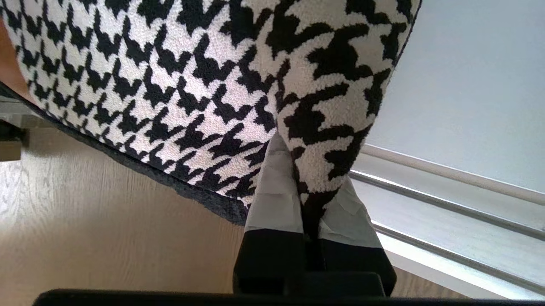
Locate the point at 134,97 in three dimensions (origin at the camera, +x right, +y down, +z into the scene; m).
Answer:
(-0.095, -0.037, 0.186)

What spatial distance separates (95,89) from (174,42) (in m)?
0.088

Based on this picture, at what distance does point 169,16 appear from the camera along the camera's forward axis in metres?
0.148

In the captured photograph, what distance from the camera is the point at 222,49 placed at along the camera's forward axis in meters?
0.144

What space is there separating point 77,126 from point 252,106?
0.540 ft

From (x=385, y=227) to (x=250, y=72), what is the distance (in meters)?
0.239

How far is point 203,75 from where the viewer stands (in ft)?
0.511

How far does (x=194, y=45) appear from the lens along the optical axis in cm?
14.9

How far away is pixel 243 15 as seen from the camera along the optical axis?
13.2 cm

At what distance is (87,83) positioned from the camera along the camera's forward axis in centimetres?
19.8

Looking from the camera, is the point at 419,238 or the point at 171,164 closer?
the point at 171,164

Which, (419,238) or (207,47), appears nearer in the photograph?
(207,47)

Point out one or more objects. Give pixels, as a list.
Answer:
- houndstooth fabric [323,128]

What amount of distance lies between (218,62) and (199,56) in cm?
1.2

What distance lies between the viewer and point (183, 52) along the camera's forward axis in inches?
6.05

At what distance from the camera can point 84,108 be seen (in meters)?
0.210

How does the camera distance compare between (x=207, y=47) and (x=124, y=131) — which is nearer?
(x=207, y=47)

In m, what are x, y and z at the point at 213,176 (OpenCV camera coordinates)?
(-0.040, 0.017, 0.182)
